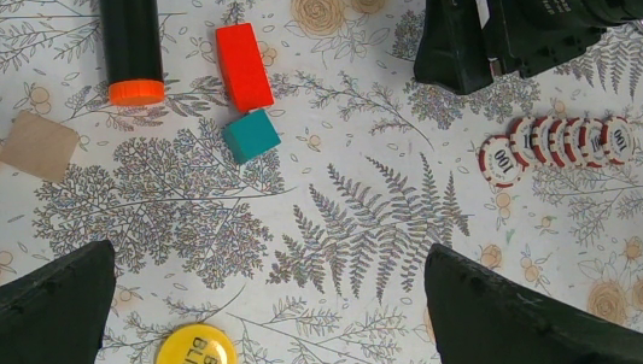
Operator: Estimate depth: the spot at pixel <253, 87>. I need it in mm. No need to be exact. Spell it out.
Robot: Three hundred twenty-four millimetres
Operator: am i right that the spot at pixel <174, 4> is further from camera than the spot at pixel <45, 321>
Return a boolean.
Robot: True
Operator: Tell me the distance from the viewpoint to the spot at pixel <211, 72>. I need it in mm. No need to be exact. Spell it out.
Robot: Three hundred thirty-three millimetres
